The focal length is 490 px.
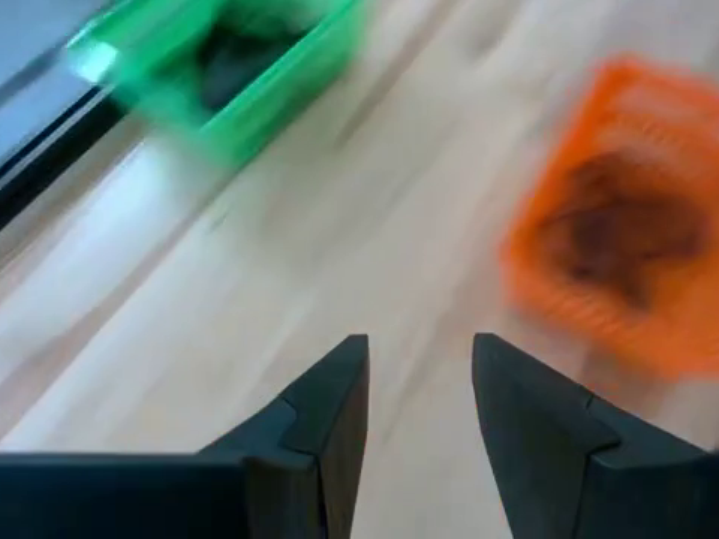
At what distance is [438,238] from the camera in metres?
0.277

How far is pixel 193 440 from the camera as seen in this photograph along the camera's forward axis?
233mm

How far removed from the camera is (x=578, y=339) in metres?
0.245

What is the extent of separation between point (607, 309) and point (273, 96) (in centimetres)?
20.9

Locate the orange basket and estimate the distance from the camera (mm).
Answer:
(664, 225), 269 mm

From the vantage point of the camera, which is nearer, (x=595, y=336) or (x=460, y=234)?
(x=595, y=336)

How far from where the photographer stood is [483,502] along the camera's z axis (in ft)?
0.702

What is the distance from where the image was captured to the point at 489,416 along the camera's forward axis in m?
0.091

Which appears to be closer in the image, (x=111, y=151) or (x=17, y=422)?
(x=17, y=422)

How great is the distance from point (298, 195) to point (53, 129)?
157 mm

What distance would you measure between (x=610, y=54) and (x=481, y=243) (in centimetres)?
19.0

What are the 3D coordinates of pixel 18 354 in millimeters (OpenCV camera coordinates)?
(-176, 44, 258)

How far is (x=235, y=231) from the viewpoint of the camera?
28.6 cm

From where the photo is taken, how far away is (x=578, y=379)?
236 millimetres

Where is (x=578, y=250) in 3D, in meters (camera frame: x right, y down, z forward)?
(0.122, -0.010, 0.262)

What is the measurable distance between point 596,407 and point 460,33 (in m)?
0.350

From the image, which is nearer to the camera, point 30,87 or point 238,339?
point 238,339

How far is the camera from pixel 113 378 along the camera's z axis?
0.817ft
